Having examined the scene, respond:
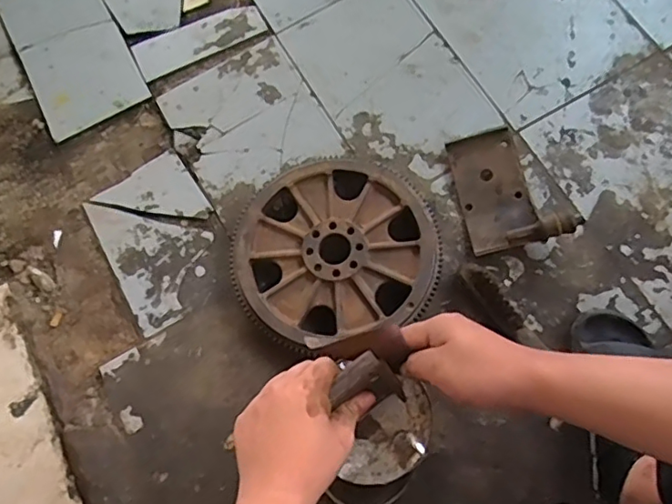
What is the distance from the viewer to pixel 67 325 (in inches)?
35.39

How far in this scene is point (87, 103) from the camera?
97.6cm

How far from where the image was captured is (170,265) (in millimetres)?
900

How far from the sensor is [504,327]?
0.831m

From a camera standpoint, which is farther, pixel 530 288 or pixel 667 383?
pixel 530 288

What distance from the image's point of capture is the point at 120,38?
1001 mm

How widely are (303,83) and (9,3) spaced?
561 millimetres

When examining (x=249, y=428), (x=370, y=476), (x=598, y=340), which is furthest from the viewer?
(x=598, y=340)

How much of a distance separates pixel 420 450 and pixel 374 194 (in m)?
0.385

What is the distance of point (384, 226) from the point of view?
0.860 meters

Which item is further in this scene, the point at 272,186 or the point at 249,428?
the point at 272,186

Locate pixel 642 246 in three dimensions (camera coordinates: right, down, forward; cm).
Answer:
(45.6, -0.7, 84.6)

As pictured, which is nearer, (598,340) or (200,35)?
(598,340)

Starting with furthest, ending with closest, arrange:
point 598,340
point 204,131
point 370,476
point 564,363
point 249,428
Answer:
point 204,131 → point 598,340 → point 370,476 → point 249,428 → point 564,363

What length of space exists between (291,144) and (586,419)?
66.1cm

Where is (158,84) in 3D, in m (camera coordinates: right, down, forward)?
(-0.307, -0.291, 0.985)

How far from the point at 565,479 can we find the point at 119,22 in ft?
3.360

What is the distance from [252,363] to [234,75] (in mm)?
492

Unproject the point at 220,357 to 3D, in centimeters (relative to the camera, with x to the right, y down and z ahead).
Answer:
(-17.4, 15.9, 85.8)

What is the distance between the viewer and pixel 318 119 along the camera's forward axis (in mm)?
954

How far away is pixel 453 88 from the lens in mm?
942

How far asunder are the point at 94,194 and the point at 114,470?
0.437 m

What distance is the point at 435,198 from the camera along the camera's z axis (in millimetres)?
900
